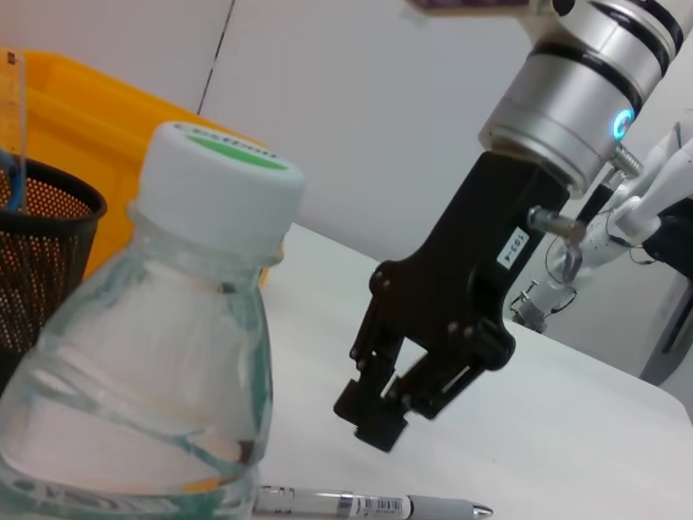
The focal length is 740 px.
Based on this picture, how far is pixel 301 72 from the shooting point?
82.0 centimetres

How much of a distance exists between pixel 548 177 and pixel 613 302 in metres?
1.76

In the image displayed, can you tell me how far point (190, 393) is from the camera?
5.89 inches

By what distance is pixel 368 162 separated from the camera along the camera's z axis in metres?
0.83

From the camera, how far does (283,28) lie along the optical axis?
812 millimetres

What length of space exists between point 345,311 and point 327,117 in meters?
0.29

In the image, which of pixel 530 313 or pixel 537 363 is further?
pixel 530 313

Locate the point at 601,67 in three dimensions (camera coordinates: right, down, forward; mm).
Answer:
(126, -95, 369)

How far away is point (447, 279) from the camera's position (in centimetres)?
36.1

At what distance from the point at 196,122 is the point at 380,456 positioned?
263 mm

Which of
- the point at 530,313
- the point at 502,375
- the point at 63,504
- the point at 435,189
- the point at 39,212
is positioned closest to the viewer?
the point at 63,504

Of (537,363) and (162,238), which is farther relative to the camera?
(537,363)

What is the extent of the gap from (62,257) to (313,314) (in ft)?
0.98

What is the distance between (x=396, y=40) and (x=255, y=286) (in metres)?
0.68

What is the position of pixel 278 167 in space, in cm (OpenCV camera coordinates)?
(-1.4, -1.9, 14.9)

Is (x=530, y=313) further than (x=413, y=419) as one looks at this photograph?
Yes

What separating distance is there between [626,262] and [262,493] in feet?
5.95

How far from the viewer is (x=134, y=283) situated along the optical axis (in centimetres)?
14.8

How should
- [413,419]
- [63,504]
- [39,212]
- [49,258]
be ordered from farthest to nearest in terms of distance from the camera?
[413,419], [39,212], [49,258], [63,504]

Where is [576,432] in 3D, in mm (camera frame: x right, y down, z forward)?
(172, 130, 561)

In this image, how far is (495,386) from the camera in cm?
58.9

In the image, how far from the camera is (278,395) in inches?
17.58

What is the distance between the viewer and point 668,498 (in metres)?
0.51
